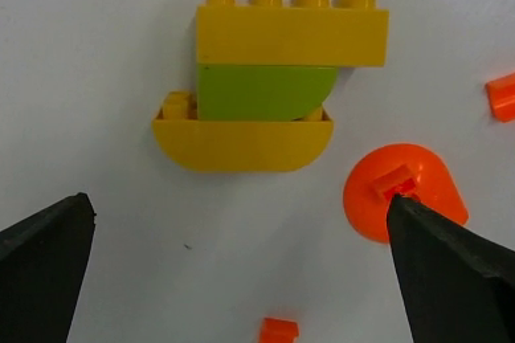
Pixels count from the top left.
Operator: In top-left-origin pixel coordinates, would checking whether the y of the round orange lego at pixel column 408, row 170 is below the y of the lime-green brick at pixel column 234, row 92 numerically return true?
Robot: no
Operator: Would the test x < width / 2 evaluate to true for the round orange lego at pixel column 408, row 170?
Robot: no
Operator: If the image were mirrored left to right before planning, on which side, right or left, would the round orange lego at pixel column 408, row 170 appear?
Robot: left
